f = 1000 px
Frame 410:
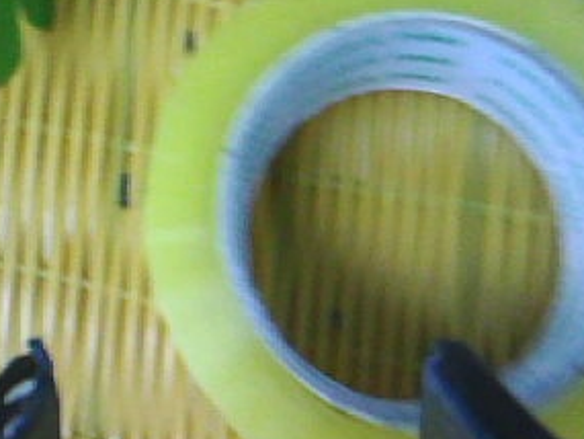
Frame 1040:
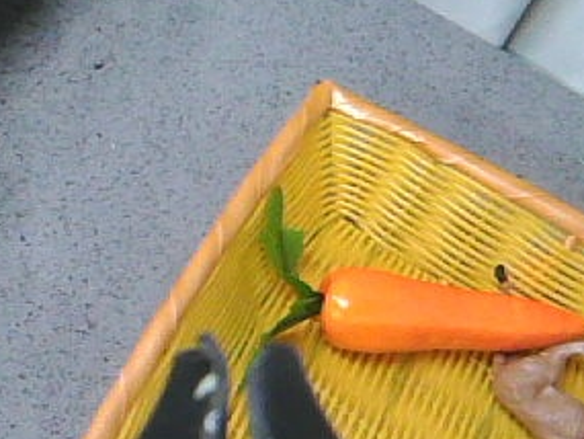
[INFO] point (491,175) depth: 52cm
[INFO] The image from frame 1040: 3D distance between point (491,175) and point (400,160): 5cm
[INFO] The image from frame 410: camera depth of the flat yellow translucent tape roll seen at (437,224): 25cm
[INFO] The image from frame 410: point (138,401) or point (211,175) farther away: Point (138,401)
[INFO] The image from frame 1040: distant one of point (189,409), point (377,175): Point (377,175)
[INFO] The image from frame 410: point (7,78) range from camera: 25cm
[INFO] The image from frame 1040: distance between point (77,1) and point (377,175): 22cm
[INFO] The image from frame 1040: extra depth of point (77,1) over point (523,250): 8cm
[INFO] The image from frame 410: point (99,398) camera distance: 24cm
